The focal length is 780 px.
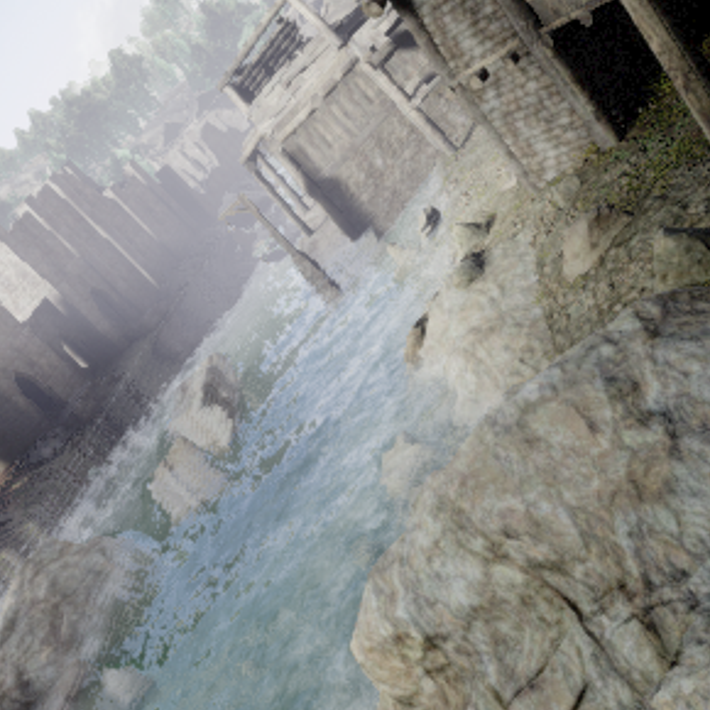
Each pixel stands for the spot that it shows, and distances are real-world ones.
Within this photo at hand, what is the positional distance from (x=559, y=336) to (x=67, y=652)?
1578 centimetres

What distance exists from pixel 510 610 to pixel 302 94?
1150 inches

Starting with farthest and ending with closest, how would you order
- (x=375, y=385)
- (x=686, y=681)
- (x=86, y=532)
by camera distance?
(x=86, y=532) > (x=375, y=385) > (x=686, y=681)

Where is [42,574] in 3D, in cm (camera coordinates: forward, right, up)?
(2397, -1024, -722)

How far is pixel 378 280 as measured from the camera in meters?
30.4

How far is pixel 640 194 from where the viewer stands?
16.3 meters

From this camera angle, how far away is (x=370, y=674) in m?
9.64

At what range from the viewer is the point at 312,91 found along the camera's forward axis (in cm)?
3368

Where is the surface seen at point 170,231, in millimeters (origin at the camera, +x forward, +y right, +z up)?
(68700, -16747, 11026)

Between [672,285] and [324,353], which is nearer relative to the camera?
[672,285]

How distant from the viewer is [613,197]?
16.8 metres

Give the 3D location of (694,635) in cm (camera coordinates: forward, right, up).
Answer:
(636, 242, -209)

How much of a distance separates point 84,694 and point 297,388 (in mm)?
13264

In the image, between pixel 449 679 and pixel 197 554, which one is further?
pixel 197 554

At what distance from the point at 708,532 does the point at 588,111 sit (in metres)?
13.2

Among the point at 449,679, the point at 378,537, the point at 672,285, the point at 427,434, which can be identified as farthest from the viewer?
the point at 427,434

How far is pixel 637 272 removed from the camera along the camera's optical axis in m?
14.3

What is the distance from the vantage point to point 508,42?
18.5 metres

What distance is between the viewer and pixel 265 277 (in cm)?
4793

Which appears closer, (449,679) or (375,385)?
(449,679)

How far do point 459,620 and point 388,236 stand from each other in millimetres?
26203

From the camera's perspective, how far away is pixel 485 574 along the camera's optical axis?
8642 millimetres

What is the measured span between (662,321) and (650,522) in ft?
9.35
